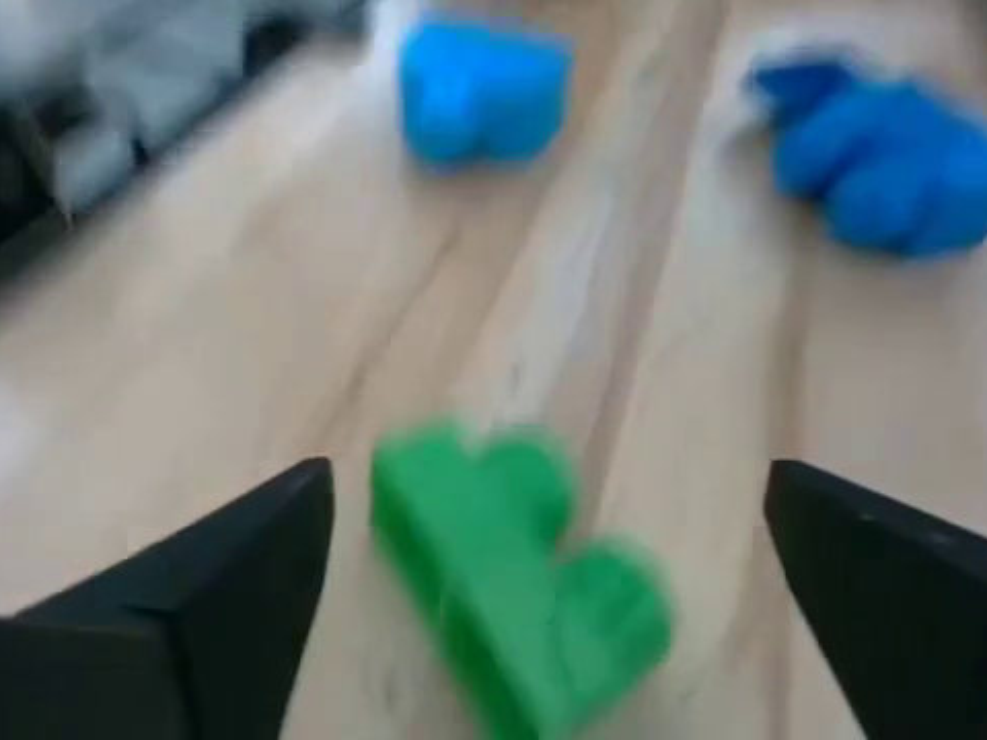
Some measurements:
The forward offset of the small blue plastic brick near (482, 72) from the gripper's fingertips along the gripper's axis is 169 millimetres.
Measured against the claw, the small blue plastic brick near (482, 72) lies left.
